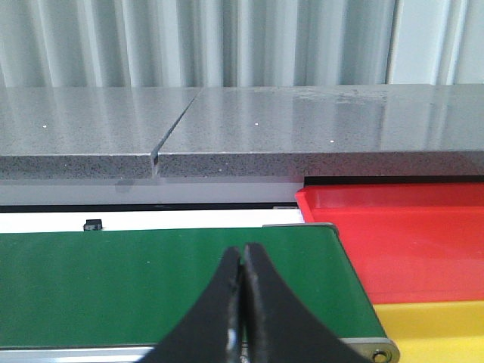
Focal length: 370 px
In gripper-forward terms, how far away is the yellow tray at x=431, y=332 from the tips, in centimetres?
About 15.5 centimetres along the axis.
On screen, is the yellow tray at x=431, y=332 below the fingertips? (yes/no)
Yes.
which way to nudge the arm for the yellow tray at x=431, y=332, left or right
The answer is right.
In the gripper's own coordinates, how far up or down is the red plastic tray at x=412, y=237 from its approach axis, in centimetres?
Move 17.5 centimetres down.
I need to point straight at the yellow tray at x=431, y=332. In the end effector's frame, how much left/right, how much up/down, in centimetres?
The gripper should go 16.4 centimetres right and 17.2 centimetres down.
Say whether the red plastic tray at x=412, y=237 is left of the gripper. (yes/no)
No
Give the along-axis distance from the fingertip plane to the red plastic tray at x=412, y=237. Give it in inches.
Roughly 12.6 inches ahead of the tips.
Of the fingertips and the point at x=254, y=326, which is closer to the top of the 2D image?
The fingertips are closer to the top edge than the point at x=254, y=326.
